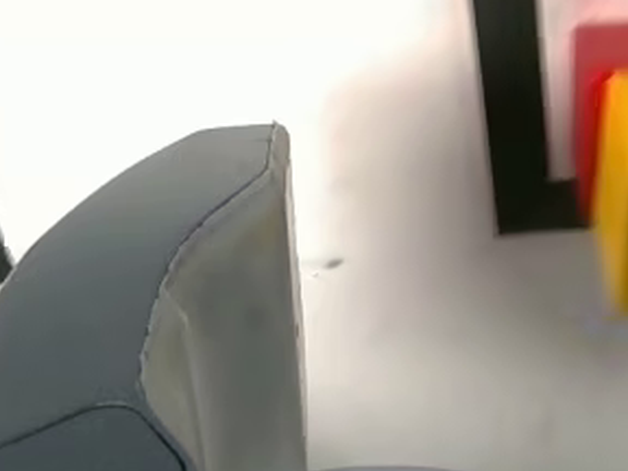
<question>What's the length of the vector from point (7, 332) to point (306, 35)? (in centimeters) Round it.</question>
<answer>Best guess: 18 cm.</answer>
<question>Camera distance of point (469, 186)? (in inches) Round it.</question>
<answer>It's about 10 in away.</answer>
